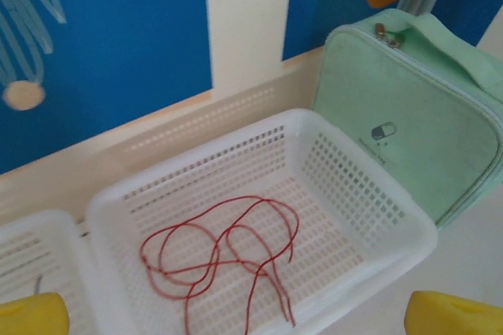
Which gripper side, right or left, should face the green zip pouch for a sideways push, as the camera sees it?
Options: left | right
right

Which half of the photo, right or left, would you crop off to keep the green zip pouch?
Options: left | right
left

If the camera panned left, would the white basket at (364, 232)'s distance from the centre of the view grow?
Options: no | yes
yes

